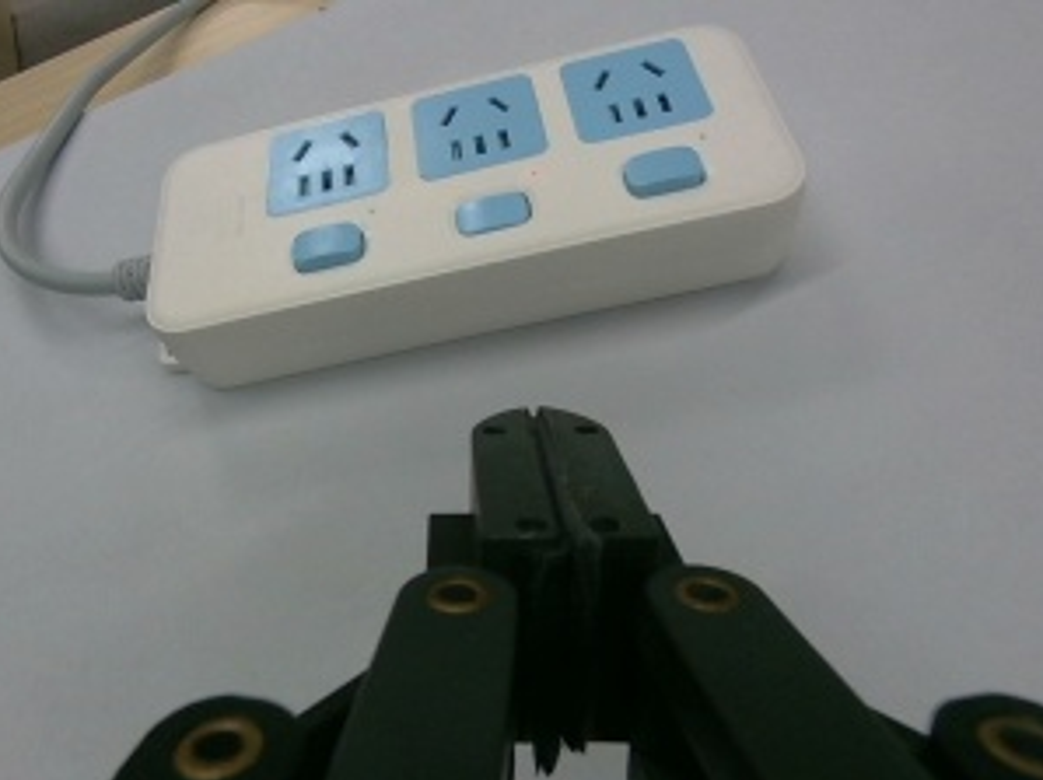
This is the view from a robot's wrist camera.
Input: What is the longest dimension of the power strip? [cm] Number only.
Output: 16.3
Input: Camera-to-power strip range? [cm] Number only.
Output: 18.6
